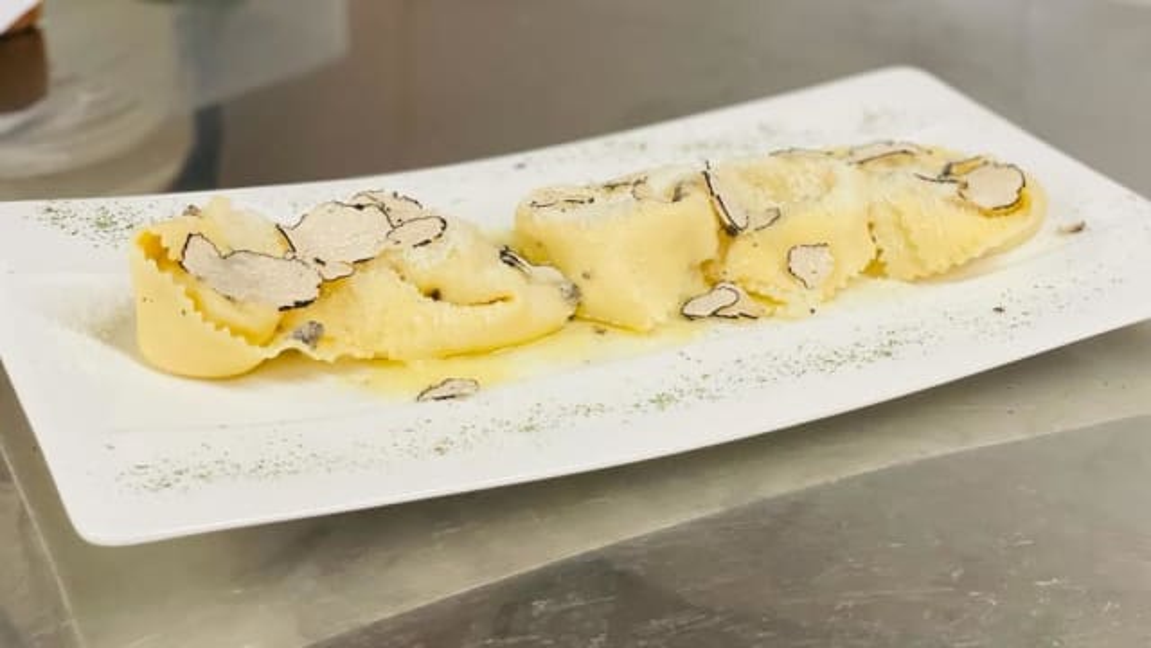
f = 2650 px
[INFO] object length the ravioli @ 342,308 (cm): 9.8
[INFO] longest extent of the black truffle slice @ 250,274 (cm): 3.1
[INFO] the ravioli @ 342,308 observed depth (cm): 59.1
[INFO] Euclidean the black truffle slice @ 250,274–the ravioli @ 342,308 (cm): 2.2
